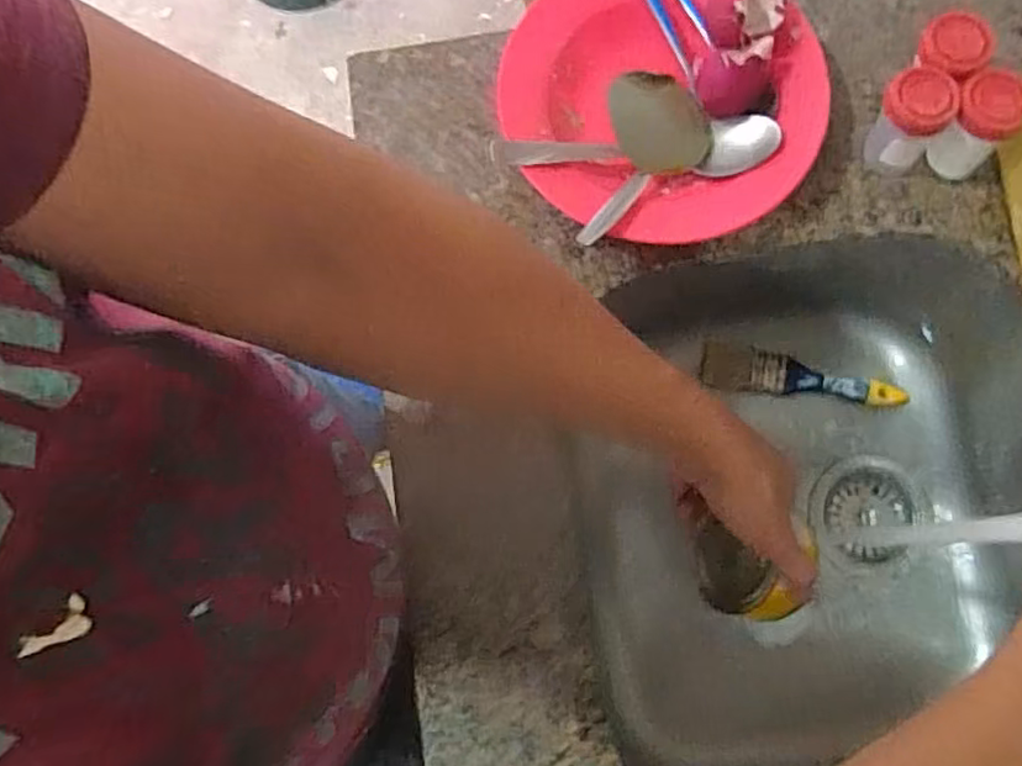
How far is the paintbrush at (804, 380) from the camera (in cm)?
70.4
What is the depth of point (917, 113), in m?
0.472
